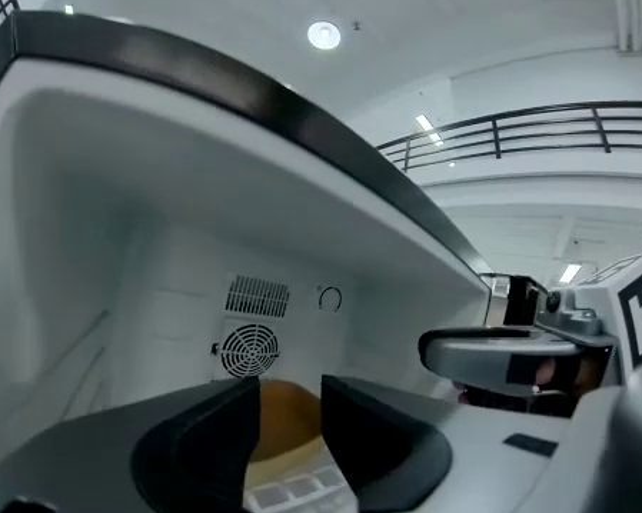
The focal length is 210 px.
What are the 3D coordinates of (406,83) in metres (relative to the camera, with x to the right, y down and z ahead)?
(1.608, -3.064, 3.248)

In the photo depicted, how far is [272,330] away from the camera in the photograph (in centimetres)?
28.1

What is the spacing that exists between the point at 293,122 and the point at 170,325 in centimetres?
25.2

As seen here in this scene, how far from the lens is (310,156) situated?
0.231 feet

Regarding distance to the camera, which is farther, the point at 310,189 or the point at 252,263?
the point at 252,263

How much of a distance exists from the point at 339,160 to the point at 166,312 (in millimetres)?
245

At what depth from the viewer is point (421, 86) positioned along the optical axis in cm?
318.0

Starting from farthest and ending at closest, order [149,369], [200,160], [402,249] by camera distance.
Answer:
[149,369] > [402,249] > [200,160]

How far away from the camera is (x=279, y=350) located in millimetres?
288

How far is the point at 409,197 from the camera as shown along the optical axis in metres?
0.10

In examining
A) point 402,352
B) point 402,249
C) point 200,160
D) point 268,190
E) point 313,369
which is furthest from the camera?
point 313,369

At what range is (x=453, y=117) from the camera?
281.2cm

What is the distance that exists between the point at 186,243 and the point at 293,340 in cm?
20.7

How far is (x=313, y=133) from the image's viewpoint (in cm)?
6.9

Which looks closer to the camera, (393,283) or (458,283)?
(458,283)

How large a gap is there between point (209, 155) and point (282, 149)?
0.02 m

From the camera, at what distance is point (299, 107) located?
0.214 ft

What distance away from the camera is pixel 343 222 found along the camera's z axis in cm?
11.0

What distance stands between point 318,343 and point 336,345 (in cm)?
4.1

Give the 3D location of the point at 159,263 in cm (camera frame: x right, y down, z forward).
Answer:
(-17.8, 0.6, 19.9)

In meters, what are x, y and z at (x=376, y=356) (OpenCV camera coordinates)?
(0.089, 0.152, 0.313)

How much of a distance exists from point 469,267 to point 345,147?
0.16 meters

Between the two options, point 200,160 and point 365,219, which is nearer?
point 200,160
